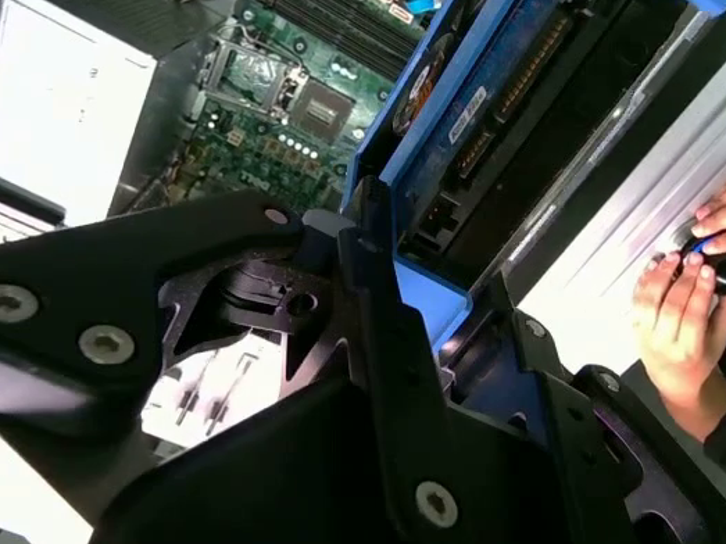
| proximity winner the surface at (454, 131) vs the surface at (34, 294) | The surface at (34, 294) |
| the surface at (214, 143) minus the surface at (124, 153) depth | 13.8 centimetres |
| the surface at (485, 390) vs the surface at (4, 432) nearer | The surface at (4, 432) |
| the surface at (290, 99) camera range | 44.4 centimetres |
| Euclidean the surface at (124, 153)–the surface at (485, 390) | 28.5 centimetres |
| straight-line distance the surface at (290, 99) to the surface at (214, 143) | 7.8 centimetres |
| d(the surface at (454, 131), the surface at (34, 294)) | 10.0 centimetres |
